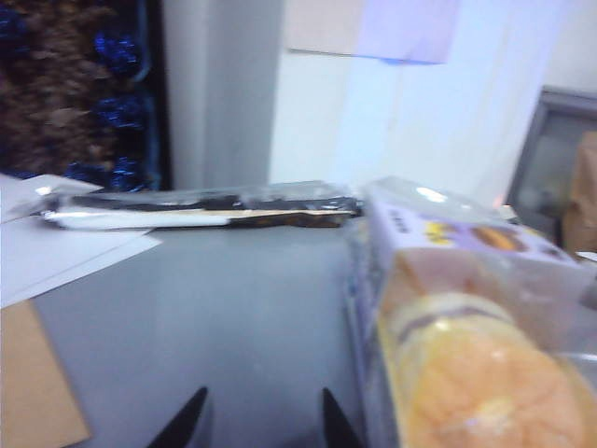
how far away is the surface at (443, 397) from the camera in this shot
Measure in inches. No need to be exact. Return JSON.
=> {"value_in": 4}
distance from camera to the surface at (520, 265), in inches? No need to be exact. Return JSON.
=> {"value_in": 5}
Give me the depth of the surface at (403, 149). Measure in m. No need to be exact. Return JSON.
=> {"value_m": 0.65}
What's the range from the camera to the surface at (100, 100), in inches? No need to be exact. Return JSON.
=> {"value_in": 17}
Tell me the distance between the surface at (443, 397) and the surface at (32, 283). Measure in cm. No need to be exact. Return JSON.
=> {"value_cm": 18}
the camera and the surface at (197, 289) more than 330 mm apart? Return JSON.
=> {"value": false}
